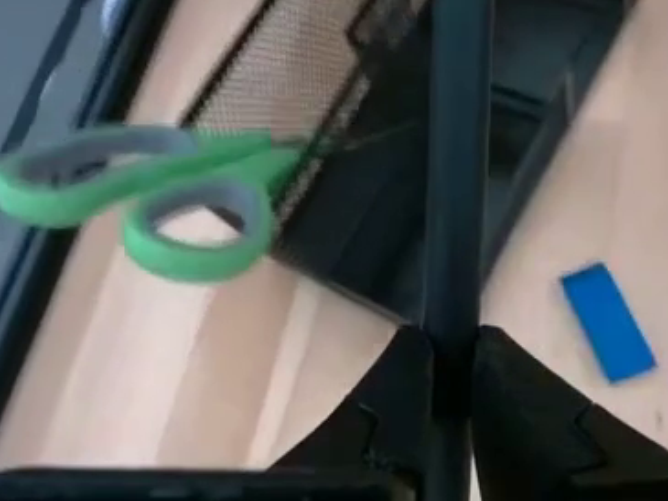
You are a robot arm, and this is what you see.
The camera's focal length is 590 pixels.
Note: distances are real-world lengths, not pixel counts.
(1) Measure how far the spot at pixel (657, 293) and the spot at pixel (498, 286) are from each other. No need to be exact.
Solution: In the real scene, the spot at pixel (657, 293) and the spot at pixel (498, 286) are separated by 7 cm, point to point.
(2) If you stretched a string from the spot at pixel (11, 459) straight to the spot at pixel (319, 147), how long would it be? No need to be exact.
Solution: The straight-line distance between the spot at pixel (11, 459) and the spot at pixel (319, 147) is 24 cm.
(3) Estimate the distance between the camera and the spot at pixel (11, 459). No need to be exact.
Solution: Measured from the camera, the spot at pixel (11, 459) is 32 cm away.
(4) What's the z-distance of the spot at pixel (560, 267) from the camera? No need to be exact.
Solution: The spot at pixel (560, 267) sits 25 cm from the camera.
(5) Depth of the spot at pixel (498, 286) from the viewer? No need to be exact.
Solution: The distance from the camera to the spot at pixel (498, 286) is 26 cm.
